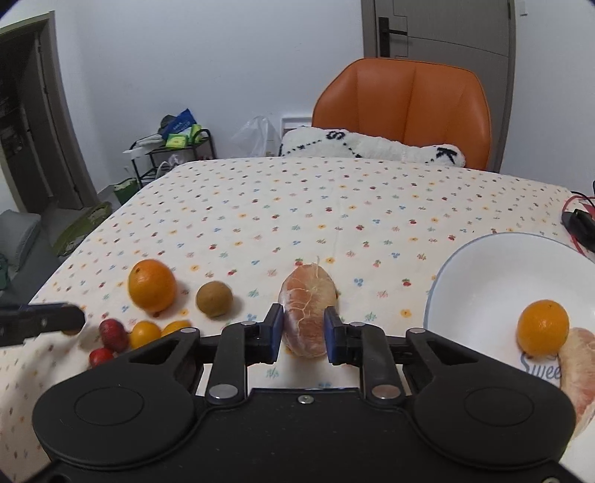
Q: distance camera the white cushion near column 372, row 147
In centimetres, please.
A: 60.7cm
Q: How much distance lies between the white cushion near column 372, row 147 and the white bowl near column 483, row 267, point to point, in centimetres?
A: 50.3cm
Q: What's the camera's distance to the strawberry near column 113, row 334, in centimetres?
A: 15.5cm
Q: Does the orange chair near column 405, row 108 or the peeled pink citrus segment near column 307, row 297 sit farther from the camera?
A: the orange chair
